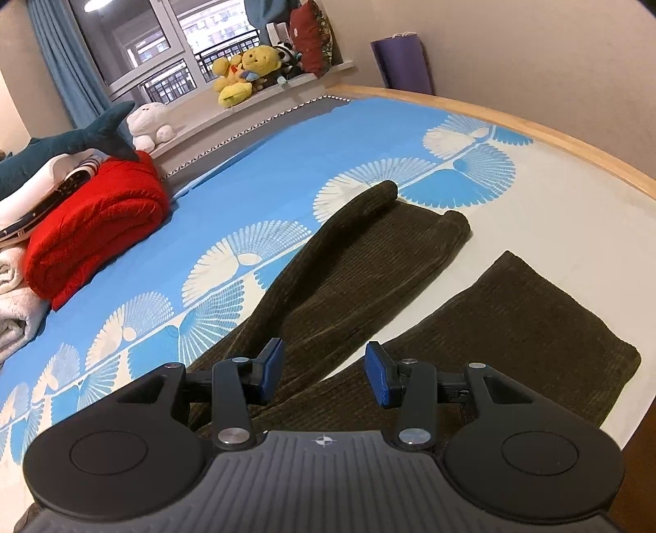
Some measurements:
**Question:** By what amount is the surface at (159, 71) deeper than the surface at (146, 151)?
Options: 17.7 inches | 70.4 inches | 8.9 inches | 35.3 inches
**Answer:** 17.7 inches

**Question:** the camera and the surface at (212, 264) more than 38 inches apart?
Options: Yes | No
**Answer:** No

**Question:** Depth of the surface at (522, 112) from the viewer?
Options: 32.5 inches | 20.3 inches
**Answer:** 32.5 inches

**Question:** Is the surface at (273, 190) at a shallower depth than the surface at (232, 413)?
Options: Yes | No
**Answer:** No

